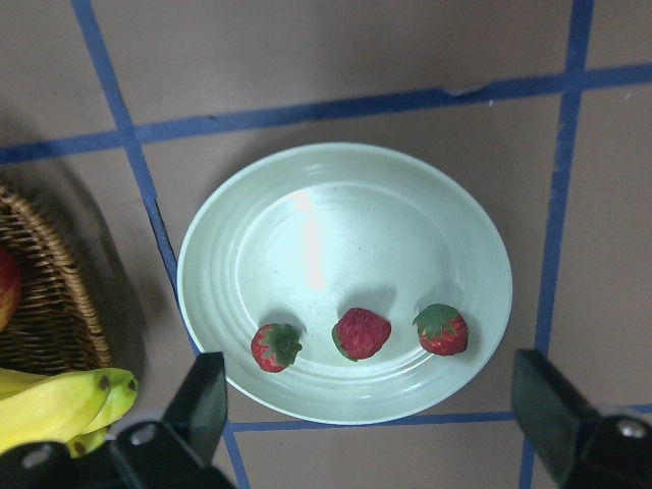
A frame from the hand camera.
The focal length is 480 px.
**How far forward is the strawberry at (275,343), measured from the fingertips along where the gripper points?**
12.8 centimeters ahead.

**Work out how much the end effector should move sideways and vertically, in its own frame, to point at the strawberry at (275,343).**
Shift 5.1 centimeters left and 5.1 centimeters down.

